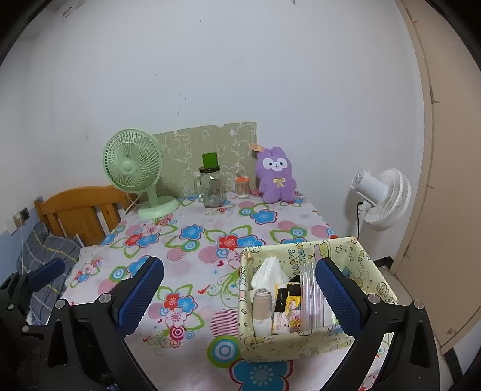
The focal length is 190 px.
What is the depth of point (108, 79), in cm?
52.0
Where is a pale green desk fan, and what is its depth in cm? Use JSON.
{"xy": [132, 156], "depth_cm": 47.3}
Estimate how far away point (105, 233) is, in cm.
82.9
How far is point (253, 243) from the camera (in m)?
0.443
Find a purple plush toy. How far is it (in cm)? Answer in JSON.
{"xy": [278, 185], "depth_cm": 62.1}
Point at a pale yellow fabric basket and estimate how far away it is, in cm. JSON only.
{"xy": [346, 253], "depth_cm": 27.6}
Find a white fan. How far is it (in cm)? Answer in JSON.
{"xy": [386, 194], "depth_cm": 58.1}
